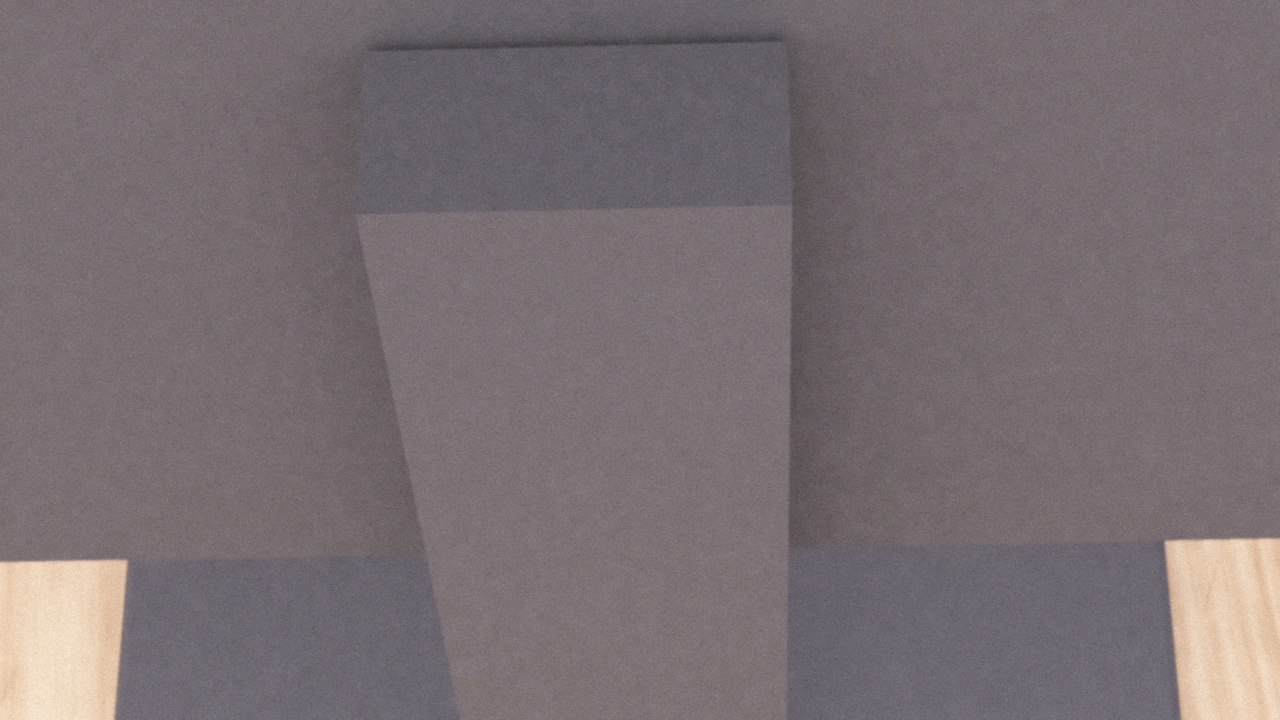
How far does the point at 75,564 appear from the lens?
27.49 inches

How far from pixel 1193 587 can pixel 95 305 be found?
29.2cm

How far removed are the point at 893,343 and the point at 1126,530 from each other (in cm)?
7.7

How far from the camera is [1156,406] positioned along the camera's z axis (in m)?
0.508

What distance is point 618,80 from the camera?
417mm

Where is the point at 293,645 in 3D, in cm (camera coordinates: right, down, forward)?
(-7.2, 6.0, 67.6)

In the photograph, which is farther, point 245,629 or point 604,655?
point 245,629

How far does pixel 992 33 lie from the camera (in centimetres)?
42.0

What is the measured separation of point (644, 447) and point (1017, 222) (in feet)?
0.203

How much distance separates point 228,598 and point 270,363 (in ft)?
0.643

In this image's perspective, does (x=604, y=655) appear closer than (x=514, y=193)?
No

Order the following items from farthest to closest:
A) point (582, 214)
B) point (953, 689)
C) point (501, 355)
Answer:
point (953, 689), point (501, 355), point (582, 214)

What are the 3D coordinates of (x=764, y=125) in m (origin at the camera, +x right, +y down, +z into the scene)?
(0.016, -0.030, 0.413)

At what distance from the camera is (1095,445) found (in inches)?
20.43

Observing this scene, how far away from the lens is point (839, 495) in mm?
534

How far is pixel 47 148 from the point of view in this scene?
0.443m

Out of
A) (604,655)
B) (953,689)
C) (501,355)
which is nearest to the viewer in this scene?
(501,355)

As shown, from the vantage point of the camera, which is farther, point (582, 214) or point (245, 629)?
point (245, 629)

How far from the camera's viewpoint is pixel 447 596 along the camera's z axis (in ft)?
1.658

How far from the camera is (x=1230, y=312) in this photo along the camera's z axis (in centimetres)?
48.2

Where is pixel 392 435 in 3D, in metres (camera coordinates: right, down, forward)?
(-0.039, 0.012, 0.515)

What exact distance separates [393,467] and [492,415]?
74mm

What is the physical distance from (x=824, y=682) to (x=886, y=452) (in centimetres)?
15.6
